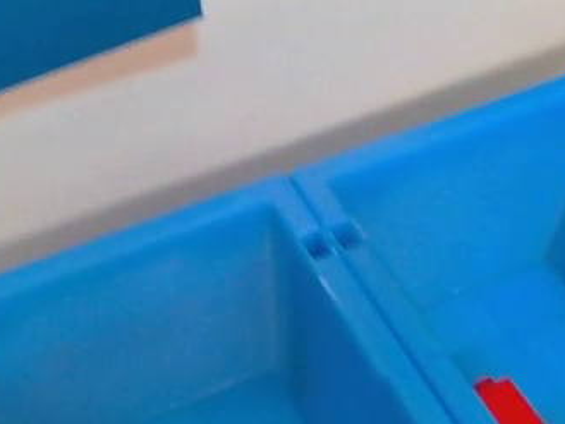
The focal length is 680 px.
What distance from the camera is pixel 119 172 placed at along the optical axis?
0.319m

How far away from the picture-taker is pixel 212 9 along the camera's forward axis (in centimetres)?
29.3

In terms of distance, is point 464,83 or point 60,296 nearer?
point 60,296

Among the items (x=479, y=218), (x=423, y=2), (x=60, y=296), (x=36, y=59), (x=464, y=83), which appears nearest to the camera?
(x=60, y=296)

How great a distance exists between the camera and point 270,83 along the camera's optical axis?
33.7 cm

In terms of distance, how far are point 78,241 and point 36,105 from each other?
0.262ft

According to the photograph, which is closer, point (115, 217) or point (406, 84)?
point (115, 217)

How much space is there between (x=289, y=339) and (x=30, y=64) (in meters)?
0.148

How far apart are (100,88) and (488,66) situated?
24.6cm

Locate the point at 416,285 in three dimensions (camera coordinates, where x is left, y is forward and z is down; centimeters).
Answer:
(-6.2, 31.7, 3.5)

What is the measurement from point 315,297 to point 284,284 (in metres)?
0.027

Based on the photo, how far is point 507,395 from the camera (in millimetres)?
273

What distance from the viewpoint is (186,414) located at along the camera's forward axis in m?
0.293

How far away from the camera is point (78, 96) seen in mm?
282

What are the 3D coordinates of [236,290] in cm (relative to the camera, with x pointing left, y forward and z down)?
(1.8, 25.5, 3.0)

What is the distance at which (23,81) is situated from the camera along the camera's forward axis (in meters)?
0.264

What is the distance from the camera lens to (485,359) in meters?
0.317

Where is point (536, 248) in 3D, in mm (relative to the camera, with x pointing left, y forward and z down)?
(-122, 337, 18)

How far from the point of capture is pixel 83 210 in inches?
12.60

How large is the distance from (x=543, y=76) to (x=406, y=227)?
239 mm

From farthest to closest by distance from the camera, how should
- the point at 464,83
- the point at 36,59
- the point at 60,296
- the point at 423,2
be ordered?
the point at 464,83, the point at 423,2, the point at 36,59, the point at 60,296

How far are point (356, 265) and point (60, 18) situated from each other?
14.6 cm
